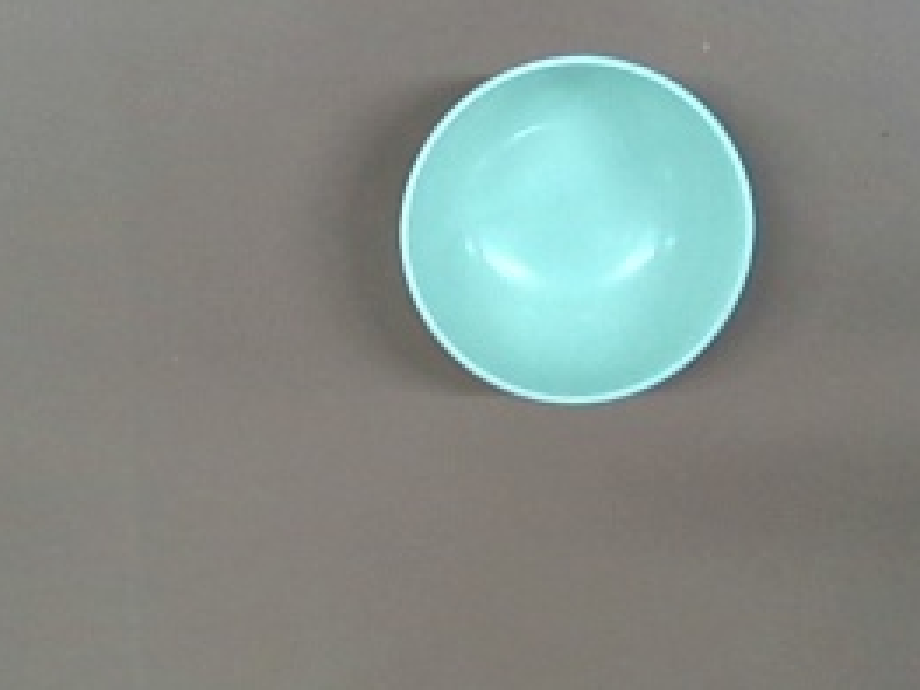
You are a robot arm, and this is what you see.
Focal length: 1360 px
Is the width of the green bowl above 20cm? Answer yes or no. No.
